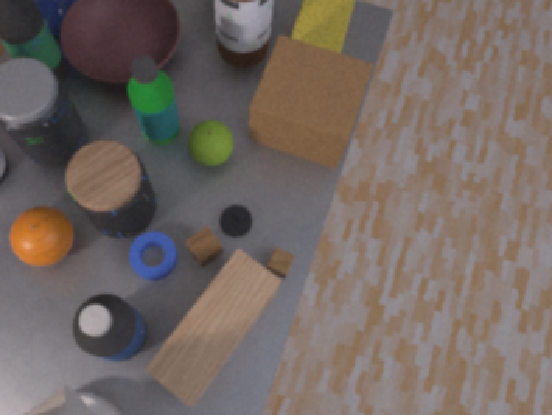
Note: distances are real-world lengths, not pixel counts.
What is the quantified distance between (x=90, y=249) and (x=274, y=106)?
0.972 feet

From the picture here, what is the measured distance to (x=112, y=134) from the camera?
2.570 feet

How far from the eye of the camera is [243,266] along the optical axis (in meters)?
0.662

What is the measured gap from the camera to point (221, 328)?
640 mm

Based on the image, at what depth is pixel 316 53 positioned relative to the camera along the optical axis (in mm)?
728

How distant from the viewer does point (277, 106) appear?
0.703m

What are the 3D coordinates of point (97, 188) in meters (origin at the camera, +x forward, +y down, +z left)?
(0.629, -0.021, 0.198)

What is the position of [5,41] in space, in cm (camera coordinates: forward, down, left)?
(68.4, -20.5, 33.3)

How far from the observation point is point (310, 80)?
28.20 inches

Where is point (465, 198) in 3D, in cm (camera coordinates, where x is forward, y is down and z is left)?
(160.6, -2.8, -51.2)

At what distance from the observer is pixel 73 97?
0.797m

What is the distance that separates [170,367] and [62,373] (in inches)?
6.14

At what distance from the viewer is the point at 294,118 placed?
699 mm

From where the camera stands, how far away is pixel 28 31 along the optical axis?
0.676m
